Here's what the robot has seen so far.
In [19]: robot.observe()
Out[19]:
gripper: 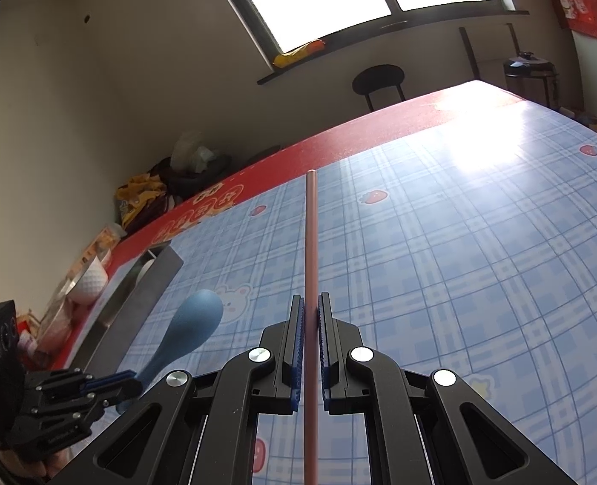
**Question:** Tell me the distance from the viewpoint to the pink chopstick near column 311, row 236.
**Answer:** Roughly 14.9 centimeters

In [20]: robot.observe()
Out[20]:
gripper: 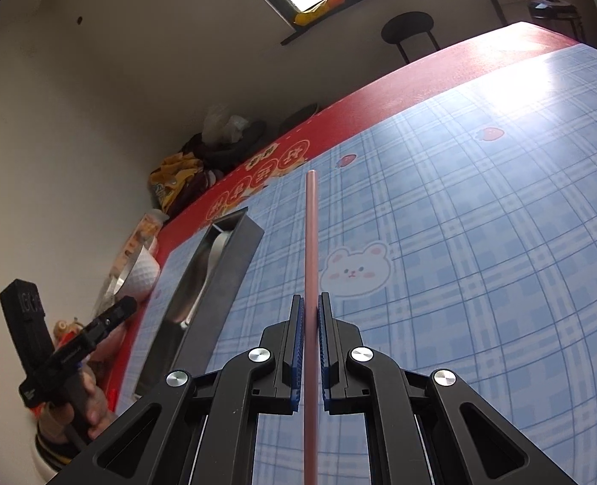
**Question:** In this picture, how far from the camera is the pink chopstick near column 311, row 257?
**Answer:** Roughly 14.2 centimeters

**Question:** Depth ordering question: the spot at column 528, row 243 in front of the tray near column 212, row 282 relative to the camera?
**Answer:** Yep

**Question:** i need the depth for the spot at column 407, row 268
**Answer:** Roughly 17.4 centimeters

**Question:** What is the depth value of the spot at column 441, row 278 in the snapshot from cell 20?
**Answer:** Roughly 15.1 centimeters

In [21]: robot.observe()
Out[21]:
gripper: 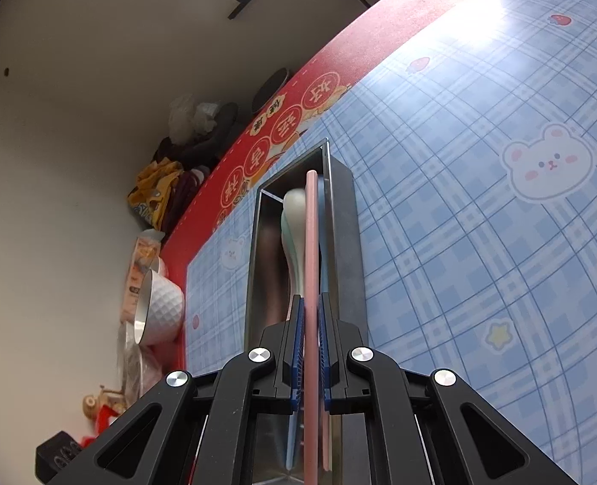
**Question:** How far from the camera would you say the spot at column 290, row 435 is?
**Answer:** Roughly 17.3 centimeters

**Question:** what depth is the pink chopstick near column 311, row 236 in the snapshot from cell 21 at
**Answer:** Roughly 15.1 centimeters

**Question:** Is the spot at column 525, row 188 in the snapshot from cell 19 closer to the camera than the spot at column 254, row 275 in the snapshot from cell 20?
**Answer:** Yep

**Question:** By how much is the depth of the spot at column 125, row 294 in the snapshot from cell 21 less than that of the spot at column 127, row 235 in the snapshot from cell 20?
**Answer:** 29.2 centimeters

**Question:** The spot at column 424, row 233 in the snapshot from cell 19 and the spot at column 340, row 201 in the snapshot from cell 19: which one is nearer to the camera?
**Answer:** The spot at column 424, row 233 in the snapshot from cell 19

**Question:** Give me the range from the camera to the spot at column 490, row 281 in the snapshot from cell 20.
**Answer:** Roughly 12.7 centimeters

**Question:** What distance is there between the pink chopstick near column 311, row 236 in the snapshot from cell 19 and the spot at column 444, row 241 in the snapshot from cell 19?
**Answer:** Roughly 10.3 centimeters

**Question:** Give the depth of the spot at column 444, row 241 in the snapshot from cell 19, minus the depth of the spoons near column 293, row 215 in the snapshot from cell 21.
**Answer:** -3.8 centimeters

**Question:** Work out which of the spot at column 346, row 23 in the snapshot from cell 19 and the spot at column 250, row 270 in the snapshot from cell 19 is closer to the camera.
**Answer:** The spot at column 250, row 270 in the snapshot from cell 19

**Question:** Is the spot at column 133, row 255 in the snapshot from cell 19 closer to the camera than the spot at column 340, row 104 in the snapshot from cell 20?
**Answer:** Nope

